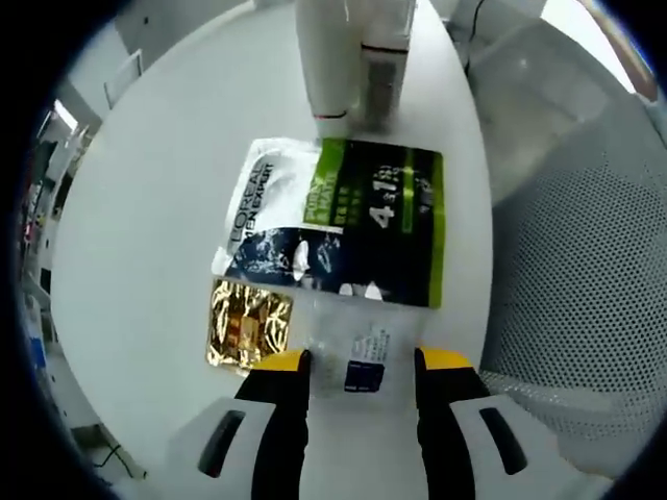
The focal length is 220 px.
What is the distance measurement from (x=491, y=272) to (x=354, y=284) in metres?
0.098

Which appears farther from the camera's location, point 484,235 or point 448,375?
point 484,235

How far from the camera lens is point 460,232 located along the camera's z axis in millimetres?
143

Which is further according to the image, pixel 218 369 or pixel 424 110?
pixel 424 110

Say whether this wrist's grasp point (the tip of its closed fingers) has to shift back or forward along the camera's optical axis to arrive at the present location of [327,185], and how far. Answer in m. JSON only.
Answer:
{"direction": "forward", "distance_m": 0.022}

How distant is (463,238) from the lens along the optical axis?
14.2 cm

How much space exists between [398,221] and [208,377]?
180 millimetres

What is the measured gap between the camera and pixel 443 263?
0.138 meters

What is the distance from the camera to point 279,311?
132 millimetres

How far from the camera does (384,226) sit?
14.0 centimetres

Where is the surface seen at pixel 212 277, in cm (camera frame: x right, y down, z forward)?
(-10.4, 1.6, 13.6)

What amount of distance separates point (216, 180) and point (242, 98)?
117 mm

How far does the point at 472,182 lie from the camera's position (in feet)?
0.497

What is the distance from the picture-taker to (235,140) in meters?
0.163

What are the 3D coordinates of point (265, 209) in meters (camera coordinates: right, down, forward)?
(-0.063, -0.032, 0.144)

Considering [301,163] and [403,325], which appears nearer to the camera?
[403,325]

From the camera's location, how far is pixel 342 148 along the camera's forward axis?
0.153 metres

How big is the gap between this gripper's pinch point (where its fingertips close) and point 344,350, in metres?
0.009

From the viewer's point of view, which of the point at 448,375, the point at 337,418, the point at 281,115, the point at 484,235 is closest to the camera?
the point at 448,375

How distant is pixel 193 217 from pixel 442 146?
0.713 feet

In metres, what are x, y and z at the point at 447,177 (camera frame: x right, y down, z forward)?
(0.071, -0.060, 0.152)

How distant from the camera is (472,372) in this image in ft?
0.226

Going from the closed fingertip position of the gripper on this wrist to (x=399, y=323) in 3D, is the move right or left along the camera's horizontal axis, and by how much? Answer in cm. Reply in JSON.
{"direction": "right", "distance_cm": 3.0}

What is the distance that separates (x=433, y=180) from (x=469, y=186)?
32 millimetres

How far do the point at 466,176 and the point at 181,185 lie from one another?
25.4cm

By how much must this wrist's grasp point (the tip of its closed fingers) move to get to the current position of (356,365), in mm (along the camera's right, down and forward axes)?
(4, 17, 1)

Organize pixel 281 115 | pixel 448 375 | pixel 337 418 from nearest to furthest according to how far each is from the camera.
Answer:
pixel 448 375, pixel 337 418, pixel 281 115
